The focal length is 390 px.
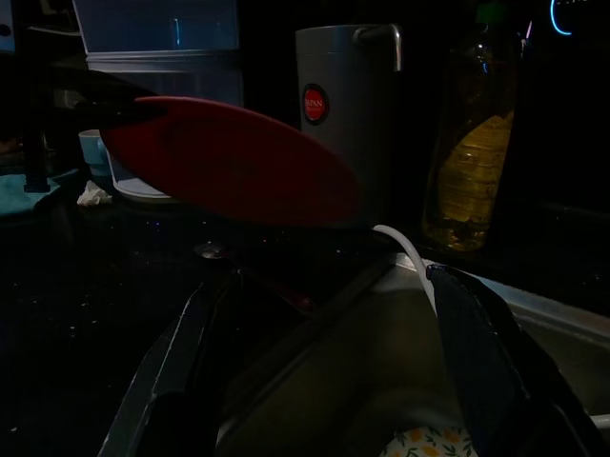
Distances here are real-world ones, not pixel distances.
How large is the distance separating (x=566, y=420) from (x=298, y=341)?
298 millimetres

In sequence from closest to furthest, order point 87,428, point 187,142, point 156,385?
point 156,385, point 87,428, point 187,142

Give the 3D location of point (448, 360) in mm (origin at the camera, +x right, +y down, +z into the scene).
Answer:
(36, 35, 94)

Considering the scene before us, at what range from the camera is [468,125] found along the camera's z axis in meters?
0.409

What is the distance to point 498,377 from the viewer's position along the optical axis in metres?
0.072

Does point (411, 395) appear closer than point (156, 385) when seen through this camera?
No

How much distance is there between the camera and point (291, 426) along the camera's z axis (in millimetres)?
340

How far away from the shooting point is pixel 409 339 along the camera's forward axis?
0.438 meters

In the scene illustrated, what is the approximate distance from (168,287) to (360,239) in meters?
0.233

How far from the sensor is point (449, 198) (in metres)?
0.452

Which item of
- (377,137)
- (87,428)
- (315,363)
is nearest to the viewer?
(87,428)

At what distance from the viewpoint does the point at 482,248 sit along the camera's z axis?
1.494ft

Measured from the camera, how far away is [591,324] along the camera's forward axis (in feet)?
1.180

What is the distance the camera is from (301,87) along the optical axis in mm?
463

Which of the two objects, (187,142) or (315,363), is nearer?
(187,142)

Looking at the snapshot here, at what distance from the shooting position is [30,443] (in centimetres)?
23.1

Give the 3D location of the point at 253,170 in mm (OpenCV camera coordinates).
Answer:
(-44, -42, 328)

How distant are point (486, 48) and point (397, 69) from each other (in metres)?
0.131

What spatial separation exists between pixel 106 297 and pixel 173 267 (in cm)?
7.3

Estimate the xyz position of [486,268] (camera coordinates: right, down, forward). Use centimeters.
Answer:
(20.2, 5.3, 42.3)

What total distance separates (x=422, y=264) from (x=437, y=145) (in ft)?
0.461

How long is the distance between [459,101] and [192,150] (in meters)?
0.282

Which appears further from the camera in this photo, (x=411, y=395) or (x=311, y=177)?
(x=411, y=395)
